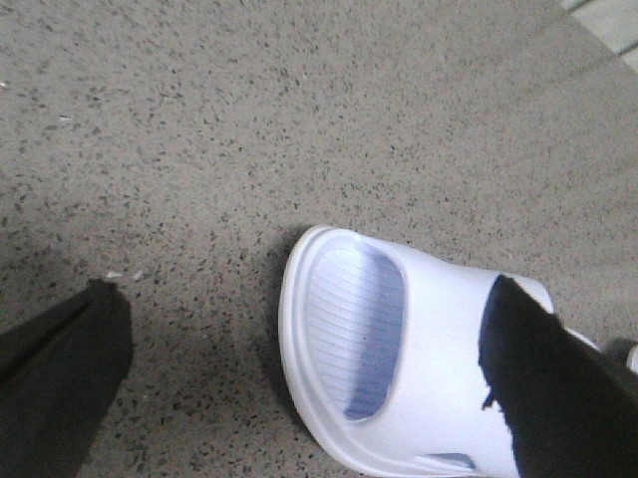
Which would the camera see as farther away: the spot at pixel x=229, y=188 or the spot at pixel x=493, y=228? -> spot at pixel x=493, y=228
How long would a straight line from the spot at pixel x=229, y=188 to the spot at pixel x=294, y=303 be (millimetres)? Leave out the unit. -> 63
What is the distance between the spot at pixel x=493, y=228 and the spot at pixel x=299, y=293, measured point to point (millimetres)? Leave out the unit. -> 181
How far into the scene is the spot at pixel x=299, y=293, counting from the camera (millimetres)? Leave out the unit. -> 192
